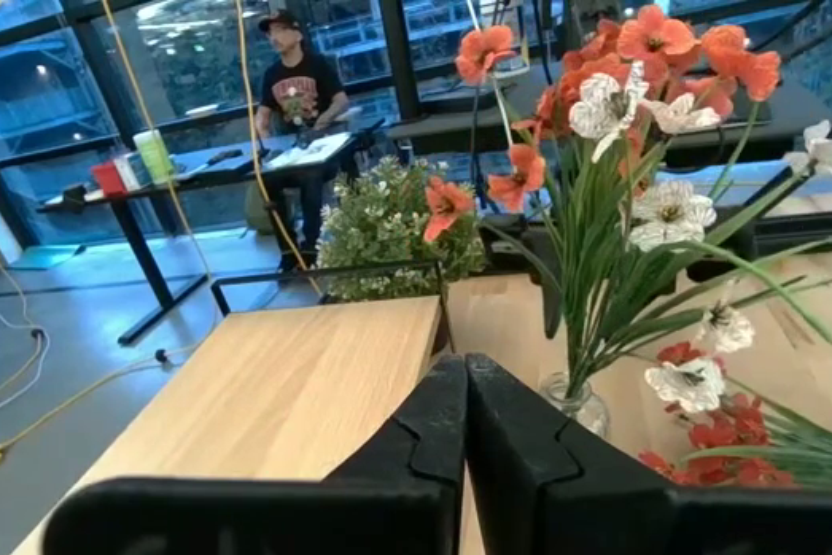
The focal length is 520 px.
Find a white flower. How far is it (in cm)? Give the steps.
Pixel: (676, 212)
Opposite edges: (664, 183), (675, 241)
Apparent size = sqrt((675 - 664)^2 + (241 - 183)^2) = 59 px
True size: about 2.8 cm
Depth = focal length * true size / apparent size = 520 * 2.8 / 59 = 24.7 cm
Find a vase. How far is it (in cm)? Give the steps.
Pixel: (589, 407)
Opposite edges: (547, 379), (608, 419)
Apparent size = sqrt((608 - 547)^2 + (419 - 379)^2) = 73 px
True size: about 5.2 cm
Depth = focal length * true size / apparent size = 520 * 5.2 / 73 = 37.0 cm
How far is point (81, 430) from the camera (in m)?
2.279
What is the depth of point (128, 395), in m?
2.468
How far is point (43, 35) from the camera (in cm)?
375.8
